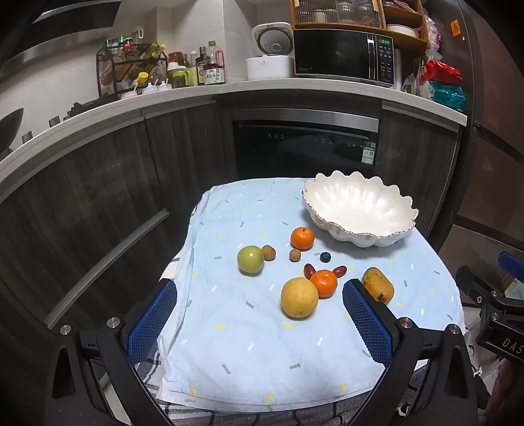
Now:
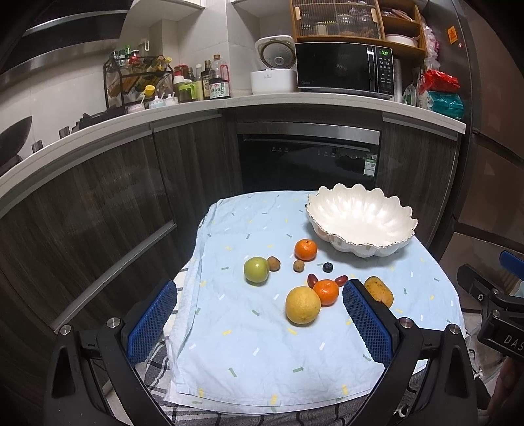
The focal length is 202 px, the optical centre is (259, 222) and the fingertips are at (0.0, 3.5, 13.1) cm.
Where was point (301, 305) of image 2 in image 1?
[297, 298]
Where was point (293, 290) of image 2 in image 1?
[290, 281]
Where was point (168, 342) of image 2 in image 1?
[159, 337]
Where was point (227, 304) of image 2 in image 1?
[220, 296]
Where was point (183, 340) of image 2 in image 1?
[174, 334]
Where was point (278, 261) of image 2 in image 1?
[273, 251]
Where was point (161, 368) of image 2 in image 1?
[153, 363]
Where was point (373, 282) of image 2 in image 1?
[373, 274]
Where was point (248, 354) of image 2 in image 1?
[242, 349]
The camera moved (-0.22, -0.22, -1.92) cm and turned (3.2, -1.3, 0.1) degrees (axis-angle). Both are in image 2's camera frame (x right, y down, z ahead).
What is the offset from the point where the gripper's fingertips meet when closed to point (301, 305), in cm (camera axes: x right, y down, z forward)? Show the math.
Same point in image 1: (297, 298)
Lens distortion: small
Corrected for the turn = (297, 298) rotated by (-3.2, 1.3, -0.1) degrees = (303, 311)
Shift in y = 311 - 305 = 6 px, too small to triangulate
Estimated depth ≈ 26.1 cm
Right of the camera ≈ 5.8 cm
Down from the camera ≈ 11.5 cm
From the fingertips = (right, down, depth) - fingertips = (5.8, 11.5, 26.1) - (0.0, 3.5, 13.1) = (5.8, 8.0, 13.0) cm
Would the fingertips close on that exact spot? no
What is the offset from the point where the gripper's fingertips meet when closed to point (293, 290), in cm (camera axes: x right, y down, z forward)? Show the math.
Same point in image 1: (290, 281)
Lens distortion: small
Corrected for the turn = (290, 281) rotated by (-3.2, 1.3, -0.1) degrees = (295, 294)
Shift in y = 294 - 290 = 4 px, too small to triangulate
Estimated depth ≈ 28.7 cm
Right of the camera ≈ 5.1 cm
Down from the camera ≈ 10.1 cm
From the fingertips = (right, down, depth) - fingertips = (5.1, 10.1, 28.7) - (0.0, 3.5, 13.1) = (5.1, 6.6, 15.6) cm
Would the fingertips close on that exact spot? no
